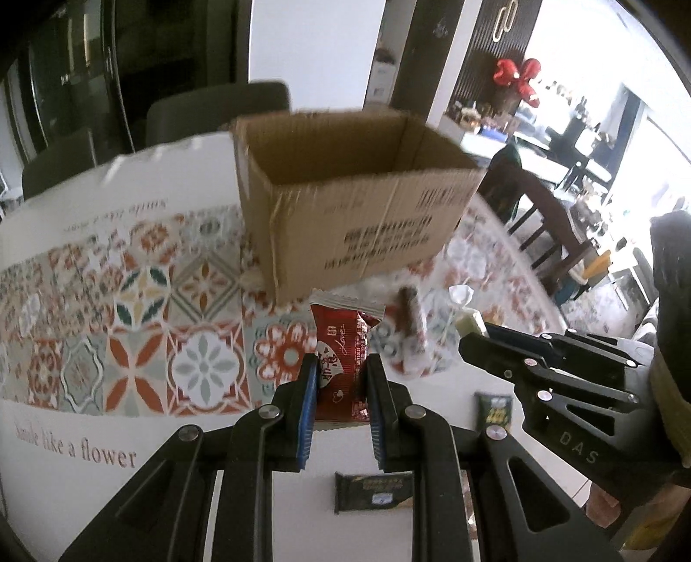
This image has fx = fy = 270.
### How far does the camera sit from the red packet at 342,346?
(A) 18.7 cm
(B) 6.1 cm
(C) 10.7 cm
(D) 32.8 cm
(C) 10.7 cm

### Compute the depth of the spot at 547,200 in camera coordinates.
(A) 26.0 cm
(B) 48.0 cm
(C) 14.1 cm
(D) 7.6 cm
(B) 48.0 cm

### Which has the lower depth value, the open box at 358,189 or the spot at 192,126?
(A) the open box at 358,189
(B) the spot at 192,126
(A) the open box at 358,189

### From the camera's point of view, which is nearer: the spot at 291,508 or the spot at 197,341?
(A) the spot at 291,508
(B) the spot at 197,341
(A) the spot at 291,508

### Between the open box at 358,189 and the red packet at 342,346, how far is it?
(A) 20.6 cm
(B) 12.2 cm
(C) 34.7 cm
(B) 12.2 cm

